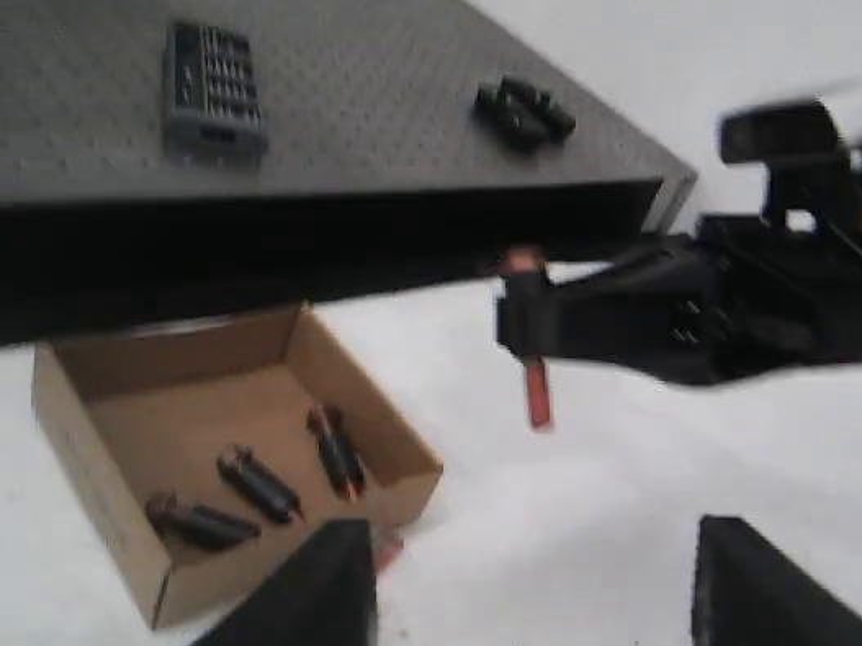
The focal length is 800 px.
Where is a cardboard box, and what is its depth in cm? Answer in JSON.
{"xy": [139, 409], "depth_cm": 44.4}
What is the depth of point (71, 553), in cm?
37.1
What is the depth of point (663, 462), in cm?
59.1
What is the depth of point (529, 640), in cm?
42.9
